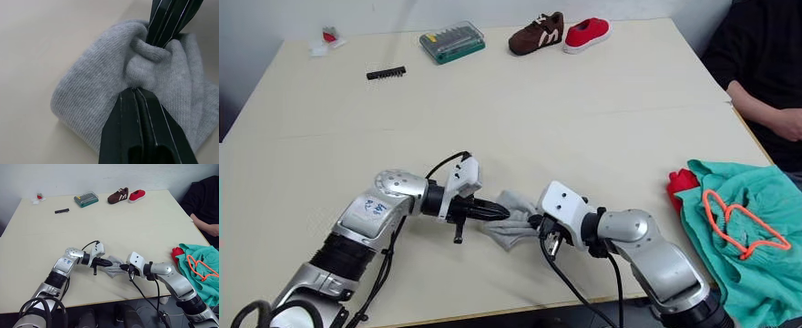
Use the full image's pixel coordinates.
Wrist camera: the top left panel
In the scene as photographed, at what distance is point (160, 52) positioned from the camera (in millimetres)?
107

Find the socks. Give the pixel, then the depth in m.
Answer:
[91, 88], 0.086 m

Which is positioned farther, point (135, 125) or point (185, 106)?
point (185, 106)

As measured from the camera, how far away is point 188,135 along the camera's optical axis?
8.4cm

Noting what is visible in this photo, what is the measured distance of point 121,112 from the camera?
6.8 centimetres

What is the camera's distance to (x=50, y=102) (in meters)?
0.09

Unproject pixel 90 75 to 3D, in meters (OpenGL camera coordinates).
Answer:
(-0.010, 0.003, -0.086)

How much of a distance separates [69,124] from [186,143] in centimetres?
5.5

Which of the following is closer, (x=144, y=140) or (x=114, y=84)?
(x=144, y=140)

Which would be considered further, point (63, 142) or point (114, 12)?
point (114, 12)

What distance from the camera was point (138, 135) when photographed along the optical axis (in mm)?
58

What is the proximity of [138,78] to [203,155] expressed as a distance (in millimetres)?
53

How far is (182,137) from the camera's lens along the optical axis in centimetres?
6.0

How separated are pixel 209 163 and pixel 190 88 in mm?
39

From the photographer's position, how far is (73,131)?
0.09m

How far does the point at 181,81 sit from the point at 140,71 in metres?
0.02

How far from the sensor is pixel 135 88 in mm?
96

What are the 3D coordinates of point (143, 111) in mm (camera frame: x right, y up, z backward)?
(15, -13, -71)
